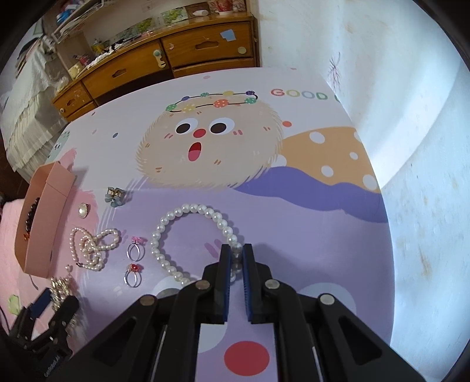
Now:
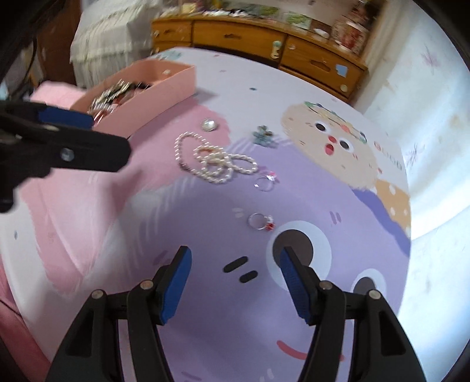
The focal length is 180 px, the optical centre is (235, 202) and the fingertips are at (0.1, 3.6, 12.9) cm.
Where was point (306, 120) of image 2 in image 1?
[166, 132]
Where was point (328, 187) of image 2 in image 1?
[197, 209]
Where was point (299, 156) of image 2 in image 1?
[155, 191]
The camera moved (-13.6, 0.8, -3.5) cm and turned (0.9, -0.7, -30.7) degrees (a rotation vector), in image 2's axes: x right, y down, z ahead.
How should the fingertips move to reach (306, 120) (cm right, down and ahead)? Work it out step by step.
Match in image 1: (166, 132)
Lens distortion: too large to triangulate
Depth by eye: about 23.7 cm
Right of the camera: about 10.8 cm
Down from the camera: about -12.5 cm
From the fingertips = (right, down, depth) - fingertips = (10.8, -12.5, 23.7) - (0.1, 3.6, 12.9) = (10.7, -16.1, 10.8) cm
Would the fingertips close on that exact spot? no
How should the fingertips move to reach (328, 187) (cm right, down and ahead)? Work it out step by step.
Match in image 1: (197, 209)
Lens distortion: too large to triangulate
Depth by eye: about 18.5 cm
Right of the camera: about 10.6 cm
Down from the camera: about -1.7 cm
From the fingertips = (right, down, depth) - fingertips = (10.6, -1.7, 18.5) - (0.1, 3.6, 12.9) = (10.5, -5.3, 5.6) cm
Would the fingertips close on that exact spot? no
